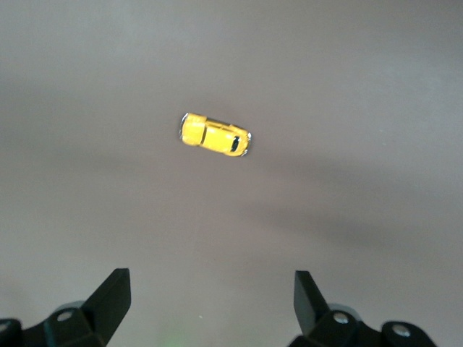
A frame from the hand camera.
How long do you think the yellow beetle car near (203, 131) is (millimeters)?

110 millimeters

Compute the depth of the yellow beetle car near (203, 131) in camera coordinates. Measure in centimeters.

42 centimeters

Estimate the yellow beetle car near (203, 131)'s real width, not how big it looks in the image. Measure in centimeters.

5 centimeters

